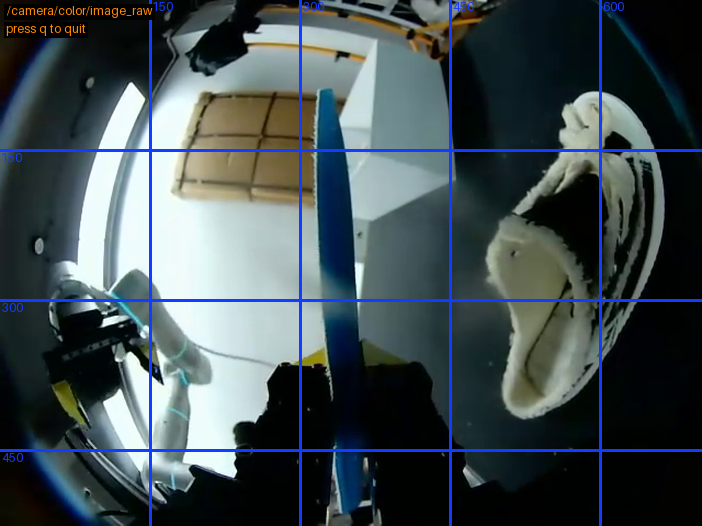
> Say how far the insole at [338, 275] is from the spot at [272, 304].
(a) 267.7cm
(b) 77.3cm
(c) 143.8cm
c
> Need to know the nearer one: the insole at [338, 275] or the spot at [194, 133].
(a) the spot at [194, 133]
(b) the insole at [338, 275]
b
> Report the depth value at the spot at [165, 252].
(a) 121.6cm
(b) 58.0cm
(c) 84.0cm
a
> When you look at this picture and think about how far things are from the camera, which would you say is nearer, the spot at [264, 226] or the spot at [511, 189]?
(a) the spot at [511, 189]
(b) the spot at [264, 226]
a
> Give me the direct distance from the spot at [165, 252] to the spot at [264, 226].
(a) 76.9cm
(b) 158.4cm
a
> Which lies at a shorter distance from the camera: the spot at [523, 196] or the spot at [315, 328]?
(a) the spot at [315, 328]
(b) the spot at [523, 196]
b
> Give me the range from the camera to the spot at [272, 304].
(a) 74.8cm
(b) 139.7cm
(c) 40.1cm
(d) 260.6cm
b
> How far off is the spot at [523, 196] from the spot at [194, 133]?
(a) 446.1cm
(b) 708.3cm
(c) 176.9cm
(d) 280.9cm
c
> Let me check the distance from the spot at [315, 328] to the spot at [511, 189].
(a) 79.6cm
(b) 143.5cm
b
